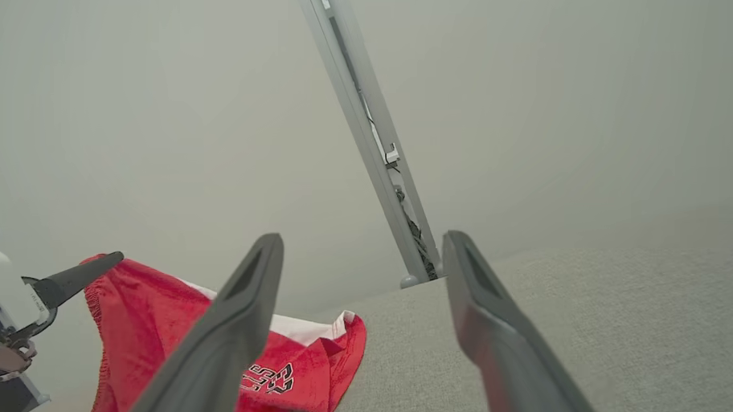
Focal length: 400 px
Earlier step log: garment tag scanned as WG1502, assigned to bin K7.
Report the depth value at pixel (x=186, y=182). A rough figure will do. Write numbers in words.
seventy-two centimetres
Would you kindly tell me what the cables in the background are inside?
A grey metal post
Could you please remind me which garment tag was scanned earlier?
WG1502
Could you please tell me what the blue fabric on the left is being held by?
The fabric is actually red with some white, and a dark gripper is holding it.
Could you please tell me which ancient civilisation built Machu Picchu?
The Inca
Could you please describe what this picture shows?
A gripper's two grey fingers point toward a plain grey surface, while a red and white piece of fabric hangs from another dark gripper at the left and a metal post with cables stands behind.
